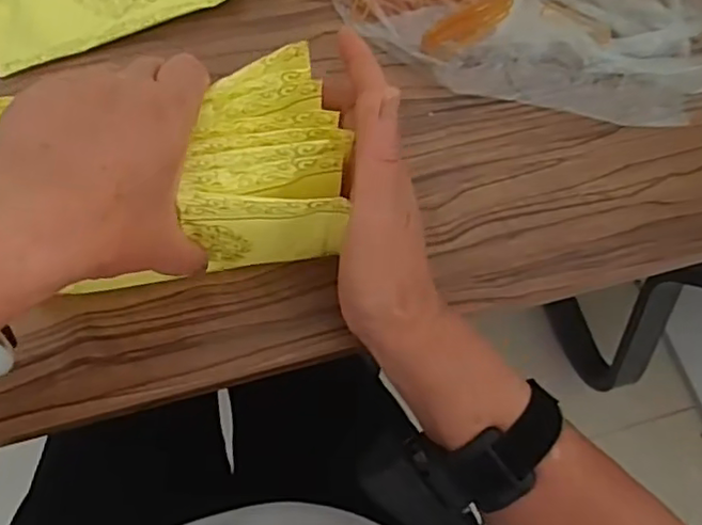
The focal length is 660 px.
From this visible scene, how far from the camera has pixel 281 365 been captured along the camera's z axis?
0.38m

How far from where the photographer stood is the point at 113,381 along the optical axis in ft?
1.16

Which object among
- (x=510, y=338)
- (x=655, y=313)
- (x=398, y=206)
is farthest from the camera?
(x=510, y=338)

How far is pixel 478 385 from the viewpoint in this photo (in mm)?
325

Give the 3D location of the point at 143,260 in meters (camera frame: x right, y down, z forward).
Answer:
(-0.095, -0.001, 0.300)

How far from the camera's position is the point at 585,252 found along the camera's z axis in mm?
413

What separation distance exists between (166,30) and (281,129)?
0.579ft

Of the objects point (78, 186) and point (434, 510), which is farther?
point (434, 510)

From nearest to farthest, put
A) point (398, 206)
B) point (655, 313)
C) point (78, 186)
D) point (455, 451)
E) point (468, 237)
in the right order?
1. point (78, 186)
2. point (398, 206)
3. point (455, 451)
4. point (468, 237)
5. point (655, 313)

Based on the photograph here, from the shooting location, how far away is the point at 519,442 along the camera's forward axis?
0.33 meters

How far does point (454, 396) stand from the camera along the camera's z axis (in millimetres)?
326

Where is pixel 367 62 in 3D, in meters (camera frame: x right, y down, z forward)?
(0.008, -0.108, 0.347)

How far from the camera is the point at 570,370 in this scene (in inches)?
45.60

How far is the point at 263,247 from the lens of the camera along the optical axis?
34.9 cm

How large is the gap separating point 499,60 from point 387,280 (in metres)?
0.21

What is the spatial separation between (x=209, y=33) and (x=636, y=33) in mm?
294

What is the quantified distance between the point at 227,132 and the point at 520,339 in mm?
957

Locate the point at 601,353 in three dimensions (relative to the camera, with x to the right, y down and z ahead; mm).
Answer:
(417, 150, 1141)

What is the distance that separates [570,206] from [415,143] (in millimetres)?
106

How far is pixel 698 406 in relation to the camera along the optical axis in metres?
1.21

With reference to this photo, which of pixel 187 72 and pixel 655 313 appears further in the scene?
pixel 655 313

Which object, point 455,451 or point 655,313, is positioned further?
point 655,313

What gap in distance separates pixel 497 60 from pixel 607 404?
979 millimetres
